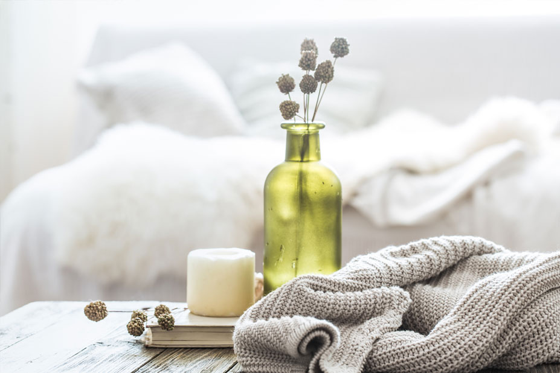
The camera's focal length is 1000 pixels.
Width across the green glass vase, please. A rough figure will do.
approx. 9 centimetres
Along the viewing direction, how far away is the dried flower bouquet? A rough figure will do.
approx. 118 centimetres
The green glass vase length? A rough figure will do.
approx. 18 centimetres
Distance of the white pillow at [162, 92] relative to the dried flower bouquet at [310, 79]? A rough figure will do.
approx. 151 centimetres
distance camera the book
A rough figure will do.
approx. 114 centimetres
